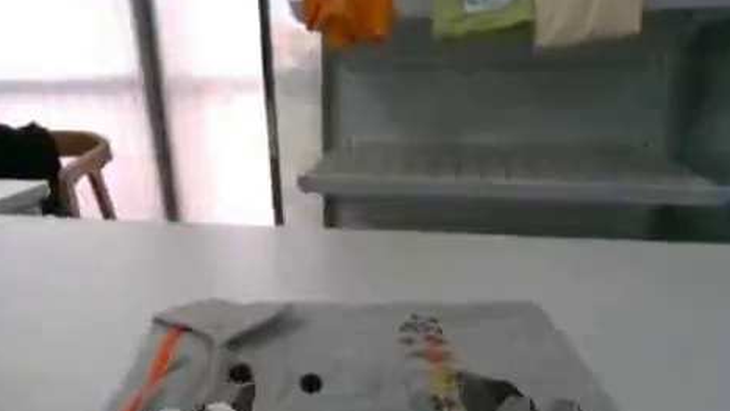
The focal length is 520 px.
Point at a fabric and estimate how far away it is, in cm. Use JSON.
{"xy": [586, 13], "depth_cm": 95.1}
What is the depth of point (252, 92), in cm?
174.1
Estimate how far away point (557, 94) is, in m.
1.346
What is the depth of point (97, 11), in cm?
178.4
